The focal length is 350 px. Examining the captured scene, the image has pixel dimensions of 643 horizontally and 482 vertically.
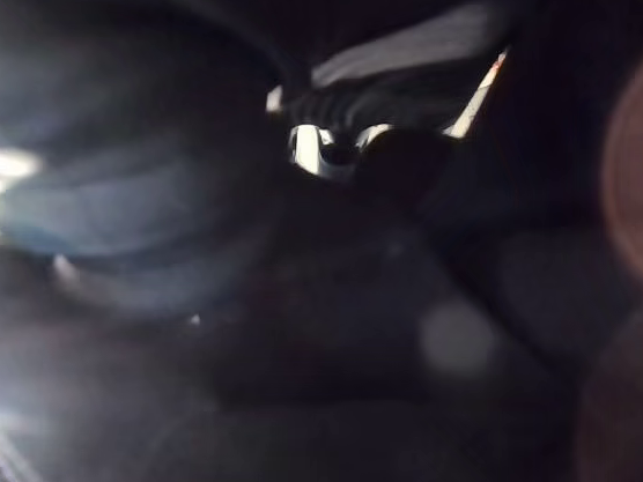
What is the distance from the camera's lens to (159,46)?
4.6 centimetres

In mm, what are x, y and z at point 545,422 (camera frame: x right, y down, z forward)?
(40, 33, 60)

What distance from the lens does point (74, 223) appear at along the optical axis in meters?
0.051

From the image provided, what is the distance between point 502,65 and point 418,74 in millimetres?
88

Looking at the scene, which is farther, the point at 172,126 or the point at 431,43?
the point at 431,43

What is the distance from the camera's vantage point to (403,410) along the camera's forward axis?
0.057 meters

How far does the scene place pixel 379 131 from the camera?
108 millimetres

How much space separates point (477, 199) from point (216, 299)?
0.242 ft

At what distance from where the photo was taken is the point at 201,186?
55 mm

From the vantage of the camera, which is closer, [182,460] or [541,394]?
[182,460]

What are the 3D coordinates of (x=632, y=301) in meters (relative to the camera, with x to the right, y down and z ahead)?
(0.073, 0.014, 0.080)

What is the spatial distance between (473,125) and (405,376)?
0.231 ft

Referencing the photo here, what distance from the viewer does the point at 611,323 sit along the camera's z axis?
0.079 meters

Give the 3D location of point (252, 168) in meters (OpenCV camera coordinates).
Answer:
(-0.012, -0.012, 0.061)

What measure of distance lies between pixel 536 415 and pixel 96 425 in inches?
2.89

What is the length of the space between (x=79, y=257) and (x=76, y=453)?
0.096ft

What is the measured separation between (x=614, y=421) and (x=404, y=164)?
79 millimetres

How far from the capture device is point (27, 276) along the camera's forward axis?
0.062m

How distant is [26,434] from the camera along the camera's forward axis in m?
0.051

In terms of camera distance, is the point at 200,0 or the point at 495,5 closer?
the point at 200,0

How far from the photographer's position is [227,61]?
0.052 m
